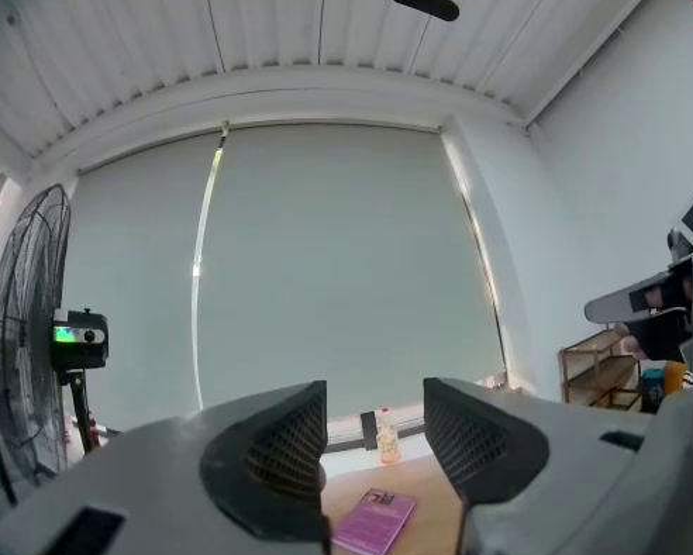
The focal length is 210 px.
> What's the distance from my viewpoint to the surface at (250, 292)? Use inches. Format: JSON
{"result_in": 41.6}
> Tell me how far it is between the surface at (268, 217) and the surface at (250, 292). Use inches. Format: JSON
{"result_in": 17.1}
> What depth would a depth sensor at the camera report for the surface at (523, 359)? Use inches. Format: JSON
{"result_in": 37.4}
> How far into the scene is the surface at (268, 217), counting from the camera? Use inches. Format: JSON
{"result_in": 46.3}
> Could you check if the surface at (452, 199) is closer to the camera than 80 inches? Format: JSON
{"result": true}
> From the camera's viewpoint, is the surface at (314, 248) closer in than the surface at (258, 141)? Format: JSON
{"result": true}
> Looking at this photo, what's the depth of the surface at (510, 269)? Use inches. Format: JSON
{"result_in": 41.4}
